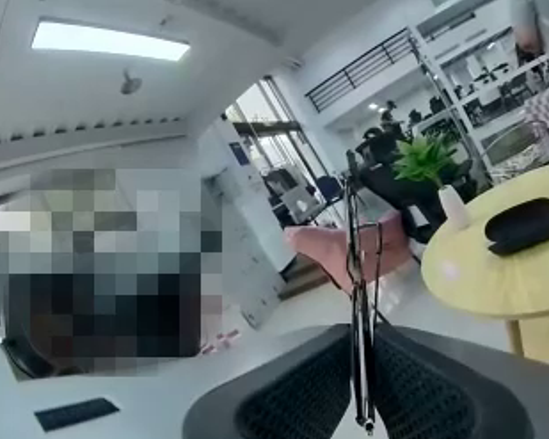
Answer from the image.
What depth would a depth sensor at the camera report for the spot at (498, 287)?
about 0.36 meters
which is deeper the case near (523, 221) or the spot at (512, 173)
the spot at (512, 173)
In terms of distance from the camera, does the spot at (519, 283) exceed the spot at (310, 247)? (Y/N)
N
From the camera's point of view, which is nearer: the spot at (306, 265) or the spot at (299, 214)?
the spot at (306, 265)
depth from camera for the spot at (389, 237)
about 1.65 meters
